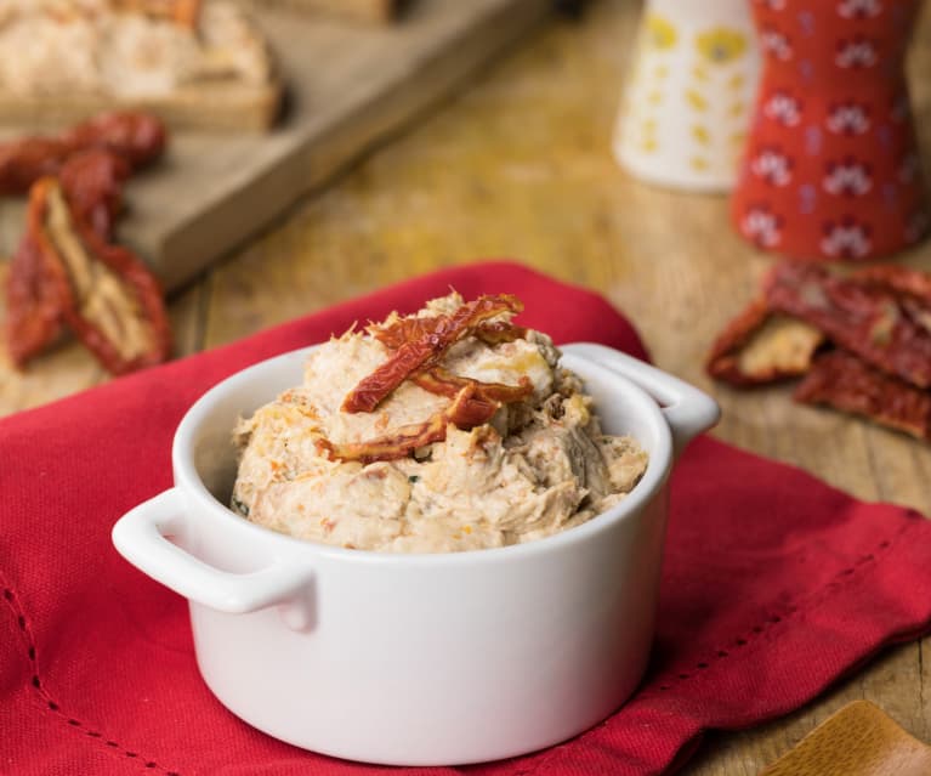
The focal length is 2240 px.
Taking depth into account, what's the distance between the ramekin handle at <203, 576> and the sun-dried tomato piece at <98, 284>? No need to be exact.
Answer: Approx. 10 inches
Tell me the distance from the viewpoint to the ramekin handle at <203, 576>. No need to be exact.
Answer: Approx. 15 inches
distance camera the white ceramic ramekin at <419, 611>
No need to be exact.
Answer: Approx. 15 inches
